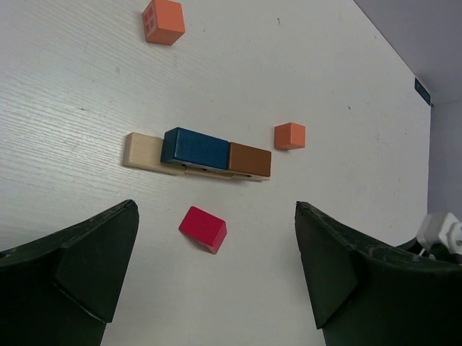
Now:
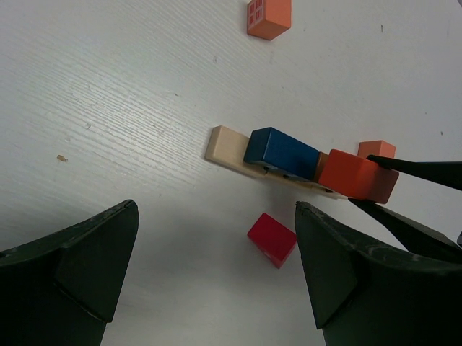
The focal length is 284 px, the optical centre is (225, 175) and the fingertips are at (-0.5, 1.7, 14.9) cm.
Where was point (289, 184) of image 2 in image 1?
[210, 176]
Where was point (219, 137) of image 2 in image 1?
[132, 143]
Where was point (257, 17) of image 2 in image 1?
[152, 25]
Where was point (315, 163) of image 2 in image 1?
[227, 153]
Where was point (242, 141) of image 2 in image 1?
[156, 144]
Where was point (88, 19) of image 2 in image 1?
out of view
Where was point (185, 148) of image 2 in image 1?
[101, 159]
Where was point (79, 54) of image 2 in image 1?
out of view
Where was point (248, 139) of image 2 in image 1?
[162, 141]
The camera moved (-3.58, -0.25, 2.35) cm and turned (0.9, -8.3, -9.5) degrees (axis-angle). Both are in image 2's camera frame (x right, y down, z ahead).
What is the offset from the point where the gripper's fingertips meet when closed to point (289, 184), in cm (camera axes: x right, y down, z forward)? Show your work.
Match in image 1: (210, 176)
Lens distortion: small
Corrected for the turn = (210, 176) rotated by (-0.9, 8.3, 9.5) degrees = (251, 181)
Disparity in x = 251 - 289 = -38 px
Pixels from centre = 251 - 225 = 26 px
Depth = (focal length * move right - pixels from centre * move ahead) / disparity = (284 * (-3.58) - 26 * 2.35) / (-38) = (-1016.72 - 61.1) / (-38) = -1077.82 / (-38) = 28.4 cm
Right of the camera = (x - centre x) * depth / focal length = (289 - 225) * 28.4 / 284 = 6.4 cm
Down from the camera = (y - centre y) * depth / focal length = (184 - 175) * 28.4 / 284 = 0.9 cm
Offset = (right, down, depth) - fingertips = (6.4, 0.9, 28.4) - (-0.5, 1.7, 14.9) = (6.9, -0.8, 13.5) cm
Between the fingers? no
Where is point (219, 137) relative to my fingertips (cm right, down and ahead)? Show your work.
Match in image 1: (132, 143)
Lens distortion: small
Corrected for the turn = (132, 143) rotated by (-0.9, 8.3, 9.5) degrees = (182, 137)
Disparity in x = 182 - 219 = -37 px
Pixels from centre = 182 - 225 = -43 px
Depth = (focal length * move right - pixels from centre * move ahead) / disparity = (284 * (-3.58) - (-43) * 2.35) / (-37) = (-1016.72 - (-101.05)) / (-37) = -915.67 / (-37) = 24.7 cm
Right of the camera = (x - centre x) * depth / focal length = (219 - 225) * 24.7 / 284 = -0.5 cm
Down from the camera = (y - centre y) * depth / focal length = (137 - 175) * 24.7 / 284 = -3.3 cm
Offset = (right, down, depth) - fingertips = (-0.5, -3.3, 24.7) - (-0.5, 1.7, 14.9) = (0.0, -5.0, 9.8) cm
Between the fingers? no
